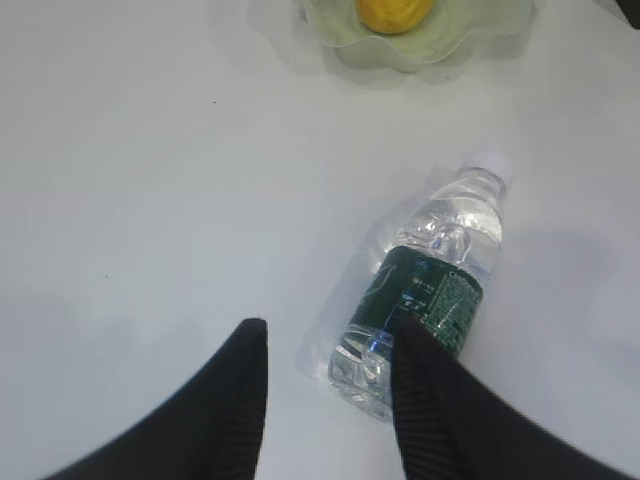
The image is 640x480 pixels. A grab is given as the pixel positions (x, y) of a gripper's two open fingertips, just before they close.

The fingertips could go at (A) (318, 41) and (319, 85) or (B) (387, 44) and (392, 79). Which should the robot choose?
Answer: B

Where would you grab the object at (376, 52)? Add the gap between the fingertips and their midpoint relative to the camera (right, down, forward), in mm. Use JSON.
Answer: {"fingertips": [[400, 78], [403, 50]], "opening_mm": 31, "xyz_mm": [66, -129, 401]}

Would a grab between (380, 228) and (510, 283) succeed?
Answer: Yes

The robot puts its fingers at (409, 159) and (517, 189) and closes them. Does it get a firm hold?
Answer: No

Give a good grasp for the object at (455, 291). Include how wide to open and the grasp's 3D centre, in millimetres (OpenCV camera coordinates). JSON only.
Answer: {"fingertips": [[376, 240], [501, 300]], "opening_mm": 81, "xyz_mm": [70, 28, 297]}

